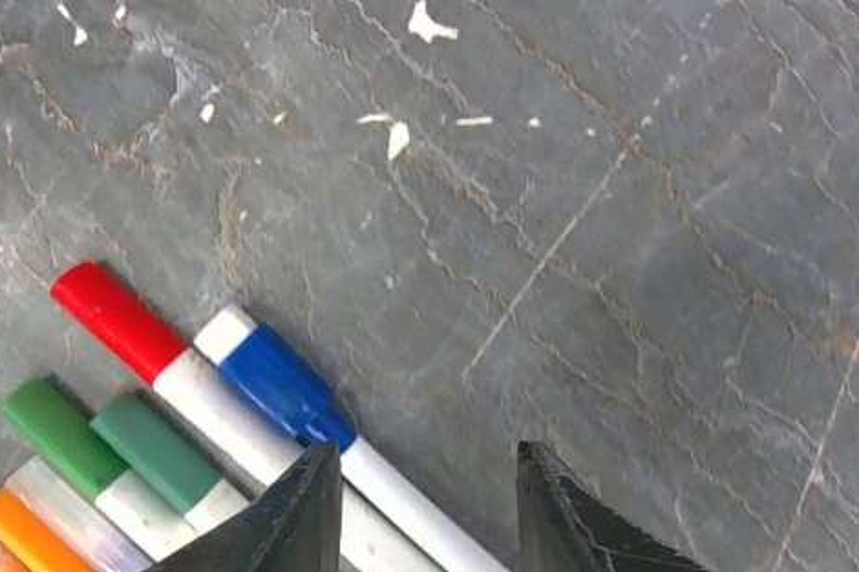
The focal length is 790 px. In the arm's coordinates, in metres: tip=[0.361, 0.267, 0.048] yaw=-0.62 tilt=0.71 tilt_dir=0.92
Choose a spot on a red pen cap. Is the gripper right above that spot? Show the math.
Red pen cap: pixel (90, 291)
Spot straight below the gripper: (427, 411)
Offset right in the image ~ -0.075 m
Offset up in the image ~ 0.029 m
Image right, in the arm's axes = (cos(yaw), sin(yaw)) = (cos(-0.62), sin(-0.62)) = (0.814, -0.581)
Image up, in the arm's axes = (-sin(yaw), cos(yaw)) = (0.581, 0.814)
Move = offset right * image right + offset up * image up = -0.075 * (0.814, -0.581) + 0.029 * (0.581, 0.814) = (-0.044, 0.067) m
New position = tip + move = (0.361, 0.267) + (-0.044, 0.067) = (0.317, 0.334) m
Distance to move = sqrt((-0.044)**2 + 0.067**2) = 0.080 m
Lined up (within 0.02 m)? 0.080 >= 0.02, so no
